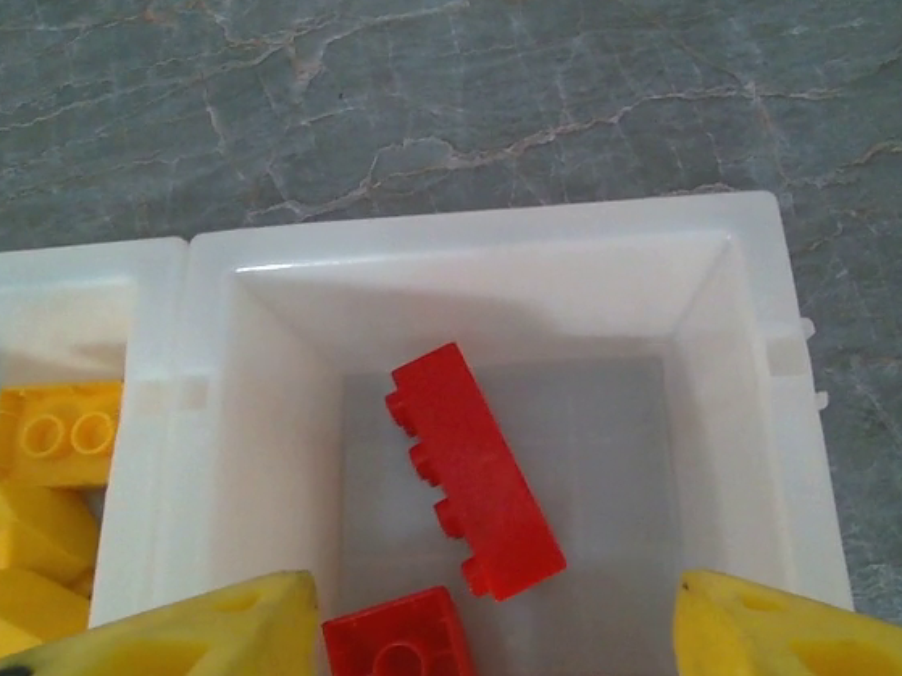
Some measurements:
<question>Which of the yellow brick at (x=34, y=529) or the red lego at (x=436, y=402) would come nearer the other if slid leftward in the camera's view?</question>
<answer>The red lego.</answer>
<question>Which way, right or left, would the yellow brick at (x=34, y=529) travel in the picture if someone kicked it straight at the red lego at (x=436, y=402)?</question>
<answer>Right.</answer>
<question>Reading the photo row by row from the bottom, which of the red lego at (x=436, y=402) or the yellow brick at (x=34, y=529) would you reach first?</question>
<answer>The yellow brick.</answer>
